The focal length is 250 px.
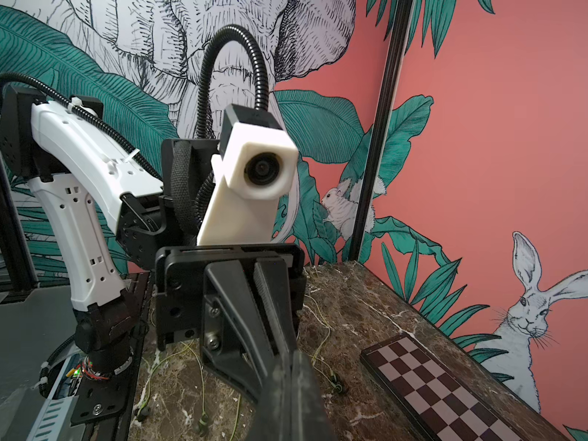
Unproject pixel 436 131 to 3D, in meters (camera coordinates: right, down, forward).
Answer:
(0.396, -0.232, 0.707)

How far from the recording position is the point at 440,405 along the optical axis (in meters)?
0.439

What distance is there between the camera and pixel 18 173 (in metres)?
0.317

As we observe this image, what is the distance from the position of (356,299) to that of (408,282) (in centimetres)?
18.4

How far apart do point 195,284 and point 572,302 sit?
2.191ft

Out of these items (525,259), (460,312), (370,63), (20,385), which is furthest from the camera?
(370,63)

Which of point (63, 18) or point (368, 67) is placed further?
point (368, 67)

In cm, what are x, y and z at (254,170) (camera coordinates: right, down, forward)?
(-2.1, -2.4, 12.9)

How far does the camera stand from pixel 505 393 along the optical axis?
0.513m

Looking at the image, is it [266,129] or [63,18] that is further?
[63,18]

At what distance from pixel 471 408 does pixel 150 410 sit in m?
0.558

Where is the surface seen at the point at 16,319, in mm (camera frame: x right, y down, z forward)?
(-595, 197, 507)

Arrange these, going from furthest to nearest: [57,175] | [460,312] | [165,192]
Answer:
[460,312], [57,175], [165,192]

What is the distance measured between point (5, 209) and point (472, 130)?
1.102 m

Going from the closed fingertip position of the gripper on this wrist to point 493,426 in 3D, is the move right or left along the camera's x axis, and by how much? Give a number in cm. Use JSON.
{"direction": "right", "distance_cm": 33.9}

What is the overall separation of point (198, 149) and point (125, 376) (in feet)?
1.471

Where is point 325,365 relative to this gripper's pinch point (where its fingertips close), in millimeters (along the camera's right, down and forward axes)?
(67, 233, 422)

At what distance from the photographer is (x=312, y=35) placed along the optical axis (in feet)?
2.269

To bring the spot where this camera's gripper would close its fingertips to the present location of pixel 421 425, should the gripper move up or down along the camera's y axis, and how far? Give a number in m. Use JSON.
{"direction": "down", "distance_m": 0.266}

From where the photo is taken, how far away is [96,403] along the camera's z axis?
0.381 metres

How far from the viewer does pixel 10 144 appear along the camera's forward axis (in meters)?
0.307

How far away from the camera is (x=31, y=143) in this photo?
0.306 metres

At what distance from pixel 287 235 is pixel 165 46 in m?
0.585

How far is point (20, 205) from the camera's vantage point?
21.79 inches

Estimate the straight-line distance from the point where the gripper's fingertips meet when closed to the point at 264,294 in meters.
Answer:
0.049

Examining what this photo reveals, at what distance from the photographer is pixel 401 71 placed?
2.671 feet

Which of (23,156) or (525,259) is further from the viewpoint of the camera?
(525,259)
